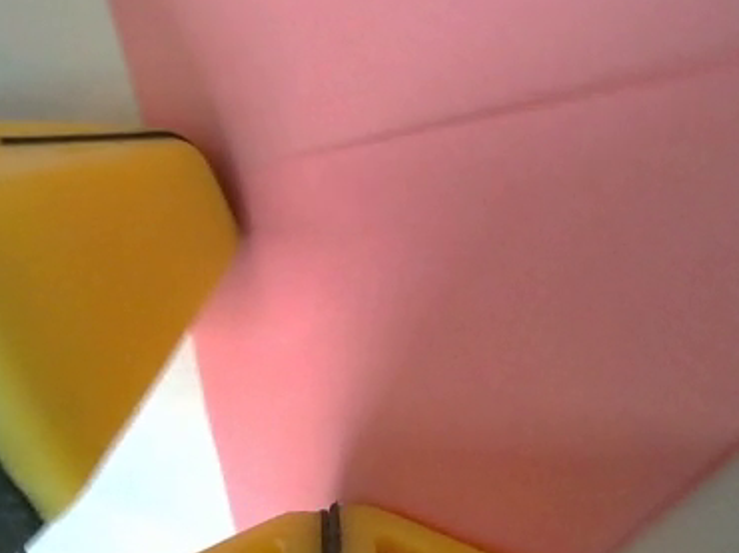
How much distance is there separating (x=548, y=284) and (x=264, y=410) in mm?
46

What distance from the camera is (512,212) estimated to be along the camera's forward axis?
2.87 inches

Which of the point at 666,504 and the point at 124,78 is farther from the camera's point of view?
the point at 124,78

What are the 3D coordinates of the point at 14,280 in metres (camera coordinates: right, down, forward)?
(-0.031, 0.000, 0.068)

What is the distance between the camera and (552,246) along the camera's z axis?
2.81 inches

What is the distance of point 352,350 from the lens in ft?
0.30

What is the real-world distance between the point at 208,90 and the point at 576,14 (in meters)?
0.05

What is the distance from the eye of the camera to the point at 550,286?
0.07m

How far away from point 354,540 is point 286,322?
0.089 feet

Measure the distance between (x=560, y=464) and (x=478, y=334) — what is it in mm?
15

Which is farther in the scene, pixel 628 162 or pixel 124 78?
pixel 124 78

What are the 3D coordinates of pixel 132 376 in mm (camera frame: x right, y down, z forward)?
(-24, 10, 80)

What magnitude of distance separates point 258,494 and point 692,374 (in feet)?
0.21

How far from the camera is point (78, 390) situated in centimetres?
7.4

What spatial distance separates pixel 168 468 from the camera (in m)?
0.12

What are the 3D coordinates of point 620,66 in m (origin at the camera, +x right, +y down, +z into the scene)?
(0.020, -0.017, 0.064)

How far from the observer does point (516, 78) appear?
6.9 cm

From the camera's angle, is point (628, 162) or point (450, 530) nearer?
point (628, 162)

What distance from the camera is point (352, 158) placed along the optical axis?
0.08 meters

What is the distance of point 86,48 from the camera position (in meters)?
0.11
